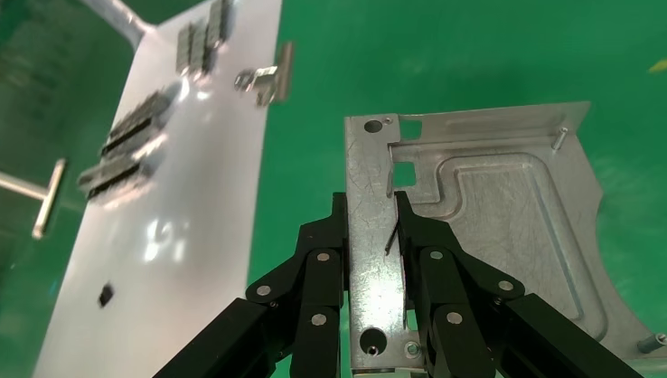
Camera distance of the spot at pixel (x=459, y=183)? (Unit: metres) 0.201 m
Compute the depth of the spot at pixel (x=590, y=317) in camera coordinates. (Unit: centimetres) 15.5 cm
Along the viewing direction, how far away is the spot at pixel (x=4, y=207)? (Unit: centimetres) 234.8 cm
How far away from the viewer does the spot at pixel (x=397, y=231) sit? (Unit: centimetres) 14.4 cm
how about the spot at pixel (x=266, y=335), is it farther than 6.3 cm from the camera Yep
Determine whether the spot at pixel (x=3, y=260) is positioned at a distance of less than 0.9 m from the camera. Nope
